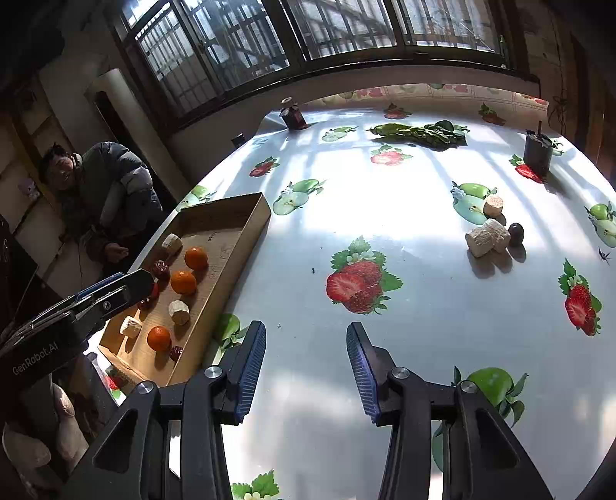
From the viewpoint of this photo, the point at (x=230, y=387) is 0.069 meters away.
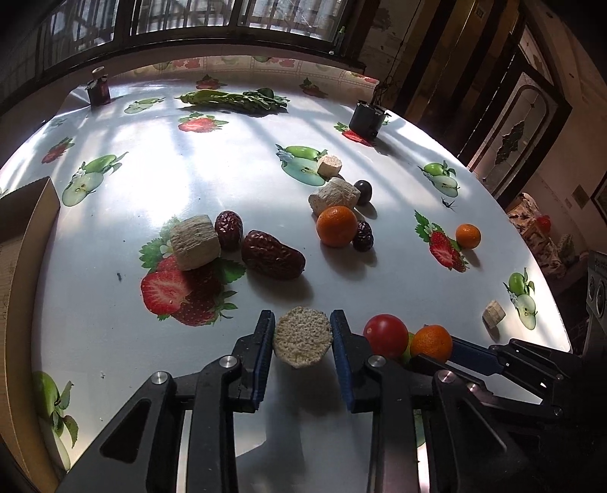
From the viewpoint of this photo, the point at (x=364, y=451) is 0.101 meters away.
